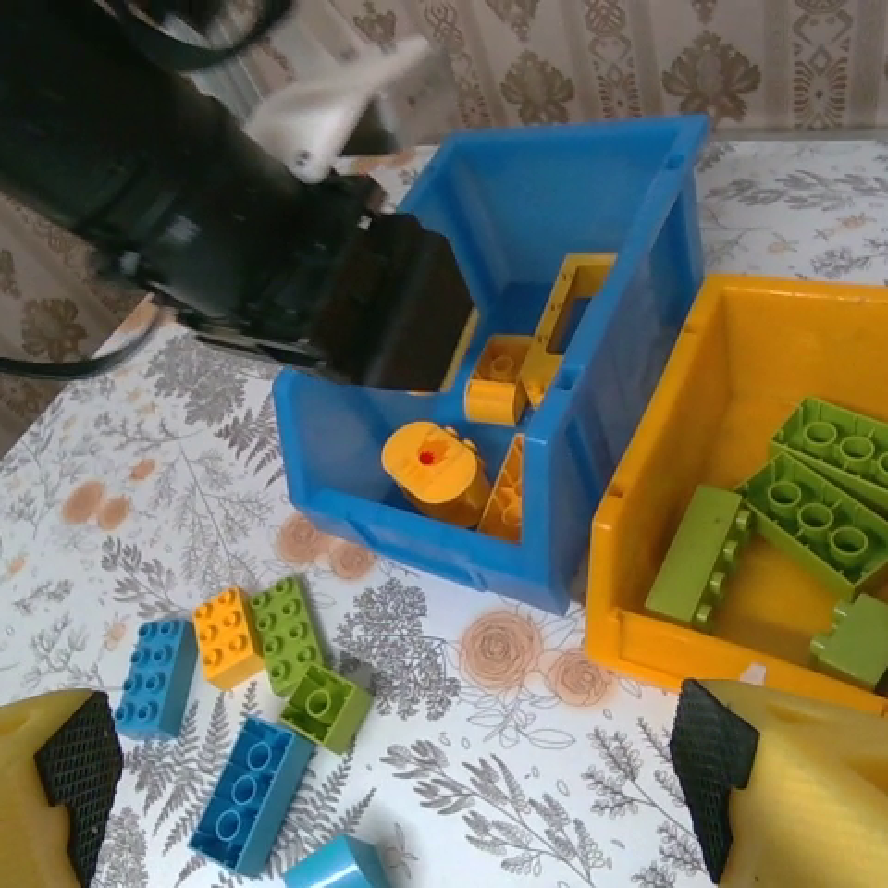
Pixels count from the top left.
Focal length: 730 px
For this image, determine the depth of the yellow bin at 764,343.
33.7 cm
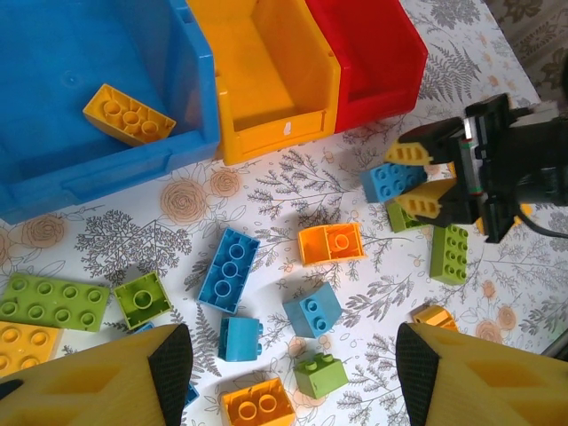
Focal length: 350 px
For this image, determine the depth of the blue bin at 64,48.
29.9 cm
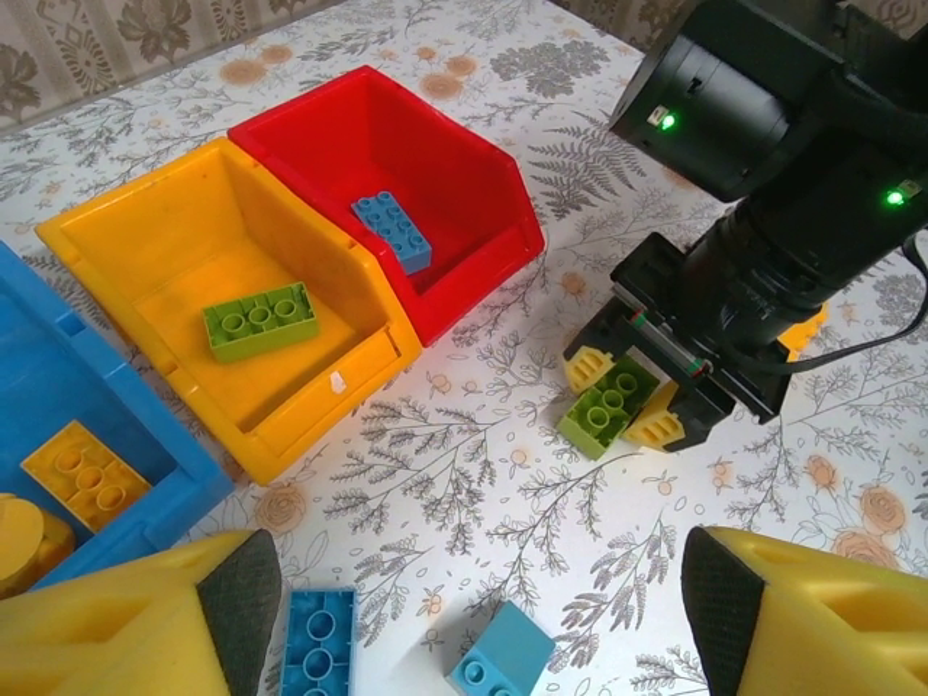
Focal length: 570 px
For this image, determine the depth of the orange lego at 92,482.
28.8 cm
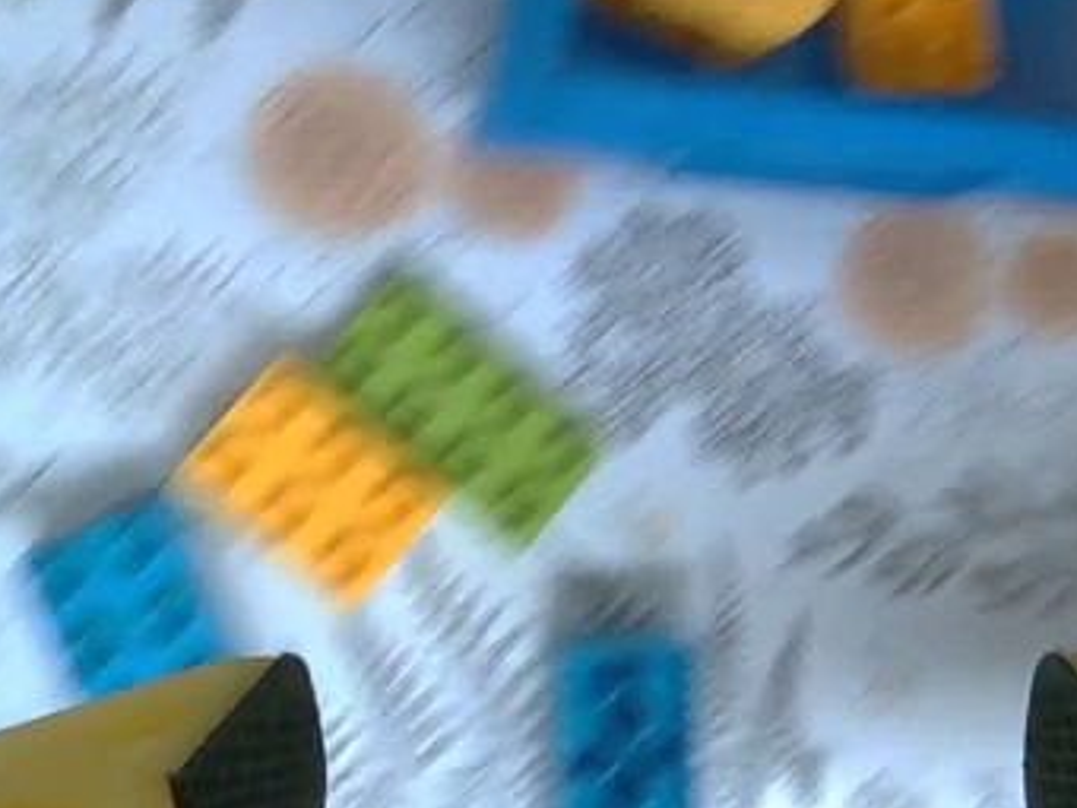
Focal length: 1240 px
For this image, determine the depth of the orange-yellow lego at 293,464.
26.1 cm
